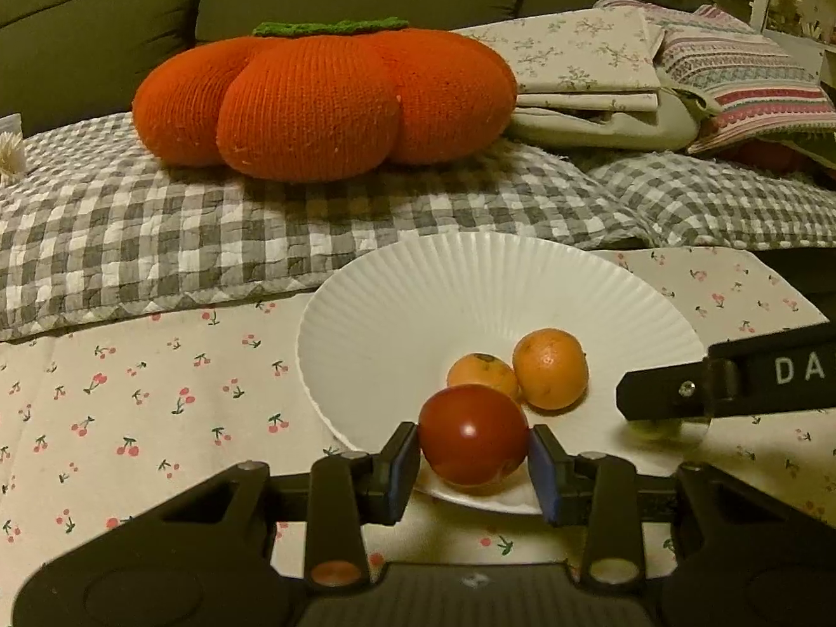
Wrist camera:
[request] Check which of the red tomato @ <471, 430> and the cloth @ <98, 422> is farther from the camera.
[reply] The cloth.
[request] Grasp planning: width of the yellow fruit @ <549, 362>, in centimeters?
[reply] 3.6 cm.
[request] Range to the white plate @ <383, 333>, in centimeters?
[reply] 25.6 cm.
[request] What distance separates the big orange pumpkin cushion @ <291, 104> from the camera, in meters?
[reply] 0.265 m.
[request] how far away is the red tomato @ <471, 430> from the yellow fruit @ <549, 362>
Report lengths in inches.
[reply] 3.7 in.
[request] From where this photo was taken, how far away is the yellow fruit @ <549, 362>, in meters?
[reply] 0.226 m.
